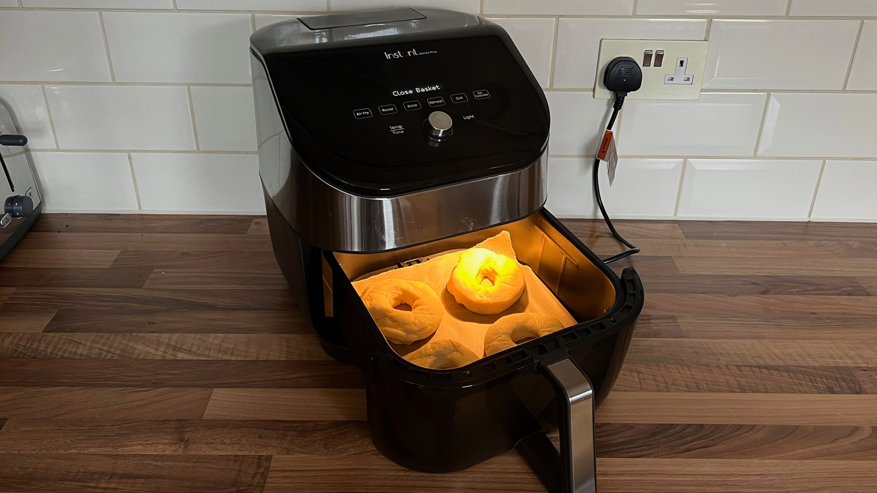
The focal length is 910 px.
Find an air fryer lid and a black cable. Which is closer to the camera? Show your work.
Air fryer lid: at (397, 96), depth ~ 85.2 cm
Black cable: at (600, 199), depth ~ 121.6 cm
Depths: 85.2 < 121.6
Closer: air fryer lid
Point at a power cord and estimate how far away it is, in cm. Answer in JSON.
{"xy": [620, 86], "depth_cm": 112.4}
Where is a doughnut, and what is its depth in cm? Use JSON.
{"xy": [403, 319], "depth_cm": 88.3}
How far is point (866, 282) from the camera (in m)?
1.10
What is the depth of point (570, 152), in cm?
119.1
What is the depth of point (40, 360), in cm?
94.1
